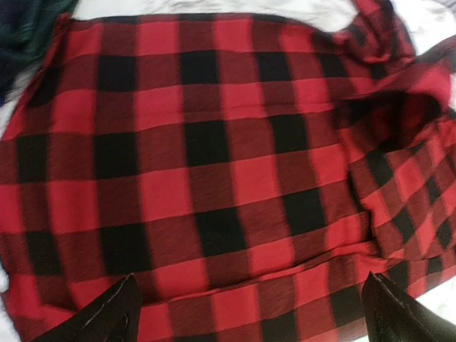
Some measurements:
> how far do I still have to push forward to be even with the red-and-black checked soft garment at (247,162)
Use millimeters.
155 millimeters
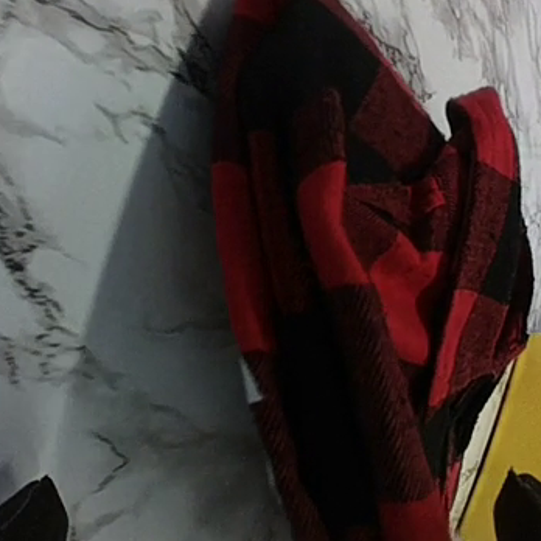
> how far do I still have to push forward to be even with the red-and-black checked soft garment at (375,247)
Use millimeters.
59 millimeters
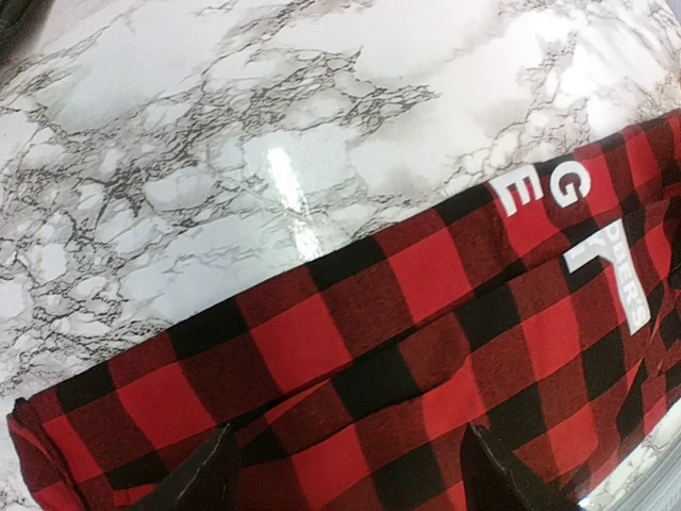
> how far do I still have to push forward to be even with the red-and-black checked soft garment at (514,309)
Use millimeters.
97 millimeters
